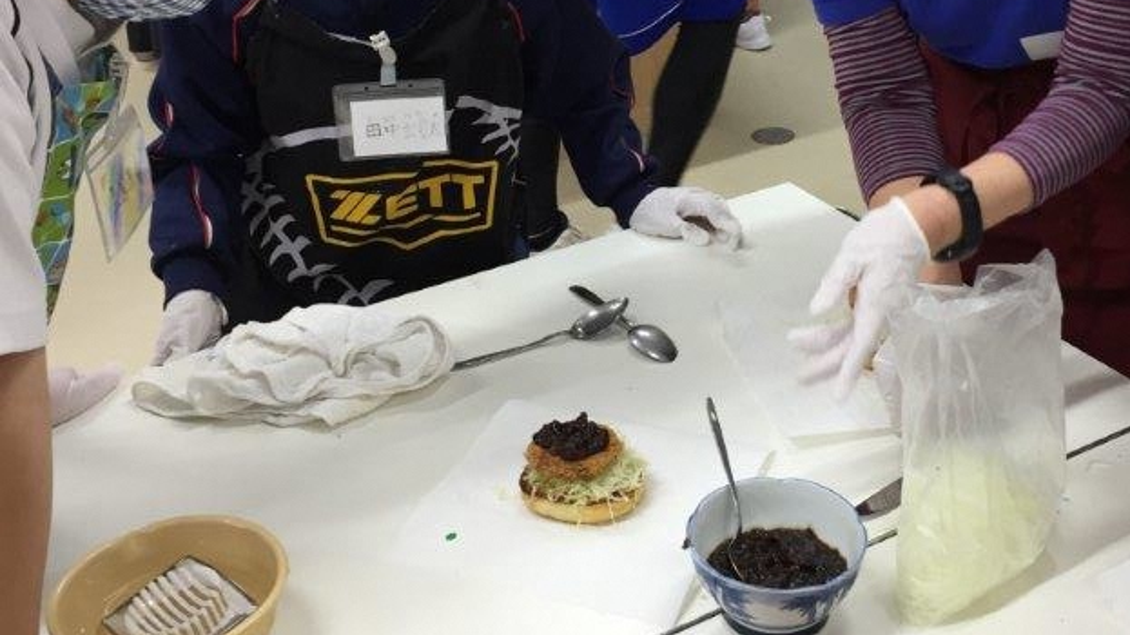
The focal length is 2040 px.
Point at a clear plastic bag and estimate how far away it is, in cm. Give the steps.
Position in the image: (976, 434)
Edges: (954, 612), (998, 267)
Size in pixels = sqrt((998 - 954)^2 + (612 - 267)^2) = 348 px
Real size: about 23.9 cm
Depth = focal length * real size / size in pixels = 2040 * 23.9 / 348 = 140.1 cm
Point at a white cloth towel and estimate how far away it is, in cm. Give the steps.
Position in the image: (301, 367)
Edges: (131, 392), (447, 345)
Size in pixels = sqrt((447 - 131)^2 + (392 - 345)^2) = 319 px
Real size: about 25.4 cm
Depth = focal length * real size / size in pixels = 2040 * 25.4 / 319 = 162.4 cm
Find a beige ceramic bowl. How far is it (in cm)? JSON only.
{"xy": [138, 572], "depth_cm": 140.3}
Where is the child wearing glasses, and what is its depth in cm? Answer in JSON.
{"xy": [385, 44], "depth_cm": 184.1}
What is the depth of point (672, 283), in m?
1.789
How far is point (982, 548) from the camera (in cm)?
137.8
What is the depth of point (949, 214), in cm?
161.4
